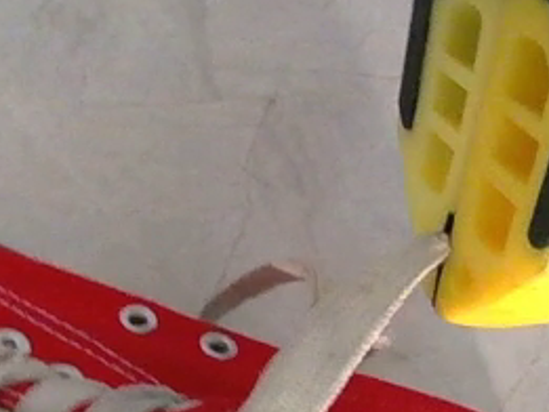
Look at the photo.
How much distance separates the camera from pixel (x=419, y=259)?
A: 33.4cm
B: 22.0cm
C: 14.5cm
C

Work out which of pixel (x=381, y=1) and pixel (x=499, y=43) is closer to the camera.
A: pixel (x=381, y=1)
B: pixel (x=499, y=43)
B

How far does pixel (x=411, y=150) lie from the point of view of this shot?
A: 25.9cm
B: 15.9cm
B

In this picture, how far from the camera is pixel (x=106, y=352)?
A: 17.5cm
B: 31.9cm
A

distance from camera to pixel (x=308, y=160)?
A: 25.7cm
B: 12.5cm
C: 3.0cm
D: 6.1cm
A

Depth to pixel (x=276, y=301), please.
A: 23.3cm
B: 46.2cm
A

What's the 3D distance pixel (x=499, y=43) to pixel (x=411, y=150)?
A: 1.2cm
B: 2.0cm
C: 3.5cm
C

